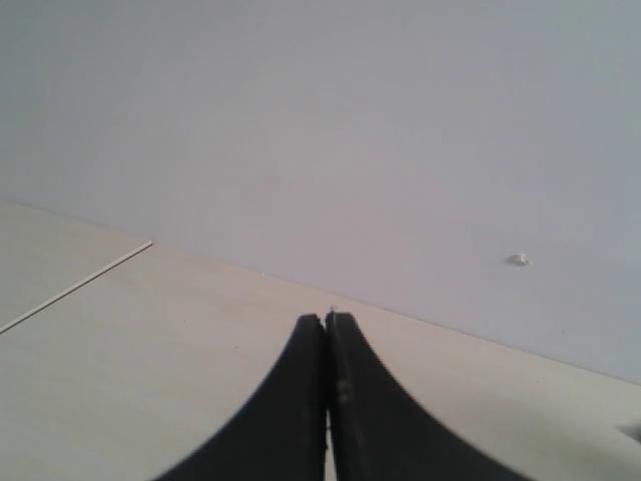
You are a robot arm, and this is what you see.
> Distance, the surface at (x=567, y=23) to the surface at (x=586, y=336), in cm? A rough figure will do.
39 cm
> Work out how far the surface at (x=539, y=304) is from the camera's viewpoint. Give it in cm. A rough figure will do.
65 cm
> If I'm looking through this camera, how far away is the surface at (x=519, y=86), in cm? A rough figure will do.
56 cm
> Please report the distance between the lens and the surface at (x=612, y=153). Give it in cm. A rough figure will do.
56 cm
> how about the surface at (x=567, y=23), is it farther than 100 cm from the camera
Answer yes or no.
No
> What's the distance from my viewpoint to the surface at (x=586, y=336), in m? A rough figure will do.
0.65 m
